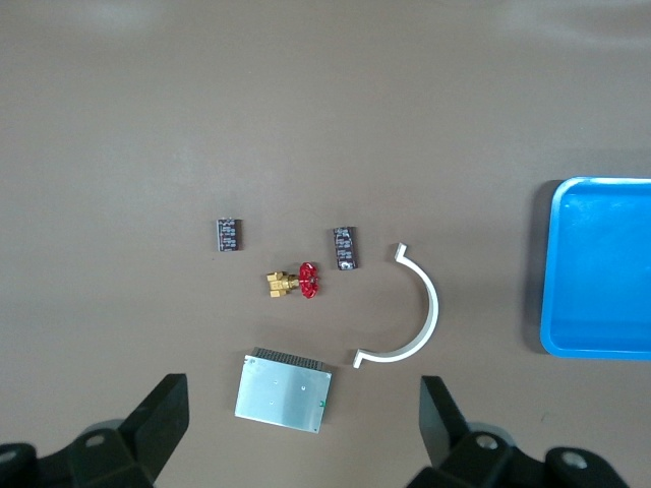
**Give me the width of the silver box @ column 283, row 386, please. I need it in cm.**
12.7 cm

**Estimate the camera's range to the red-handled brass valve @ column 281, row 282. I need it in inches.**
22.7 in

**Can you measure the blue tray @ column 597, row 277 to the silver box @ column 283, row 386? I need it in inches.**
19.6 in

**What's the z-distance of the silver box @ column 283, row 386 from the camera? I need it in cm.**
57.9 cm

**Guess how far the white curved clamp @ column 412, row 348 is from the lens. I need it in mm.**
583 mm

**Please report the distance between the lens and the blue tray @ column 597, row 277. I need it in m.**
0.589 m

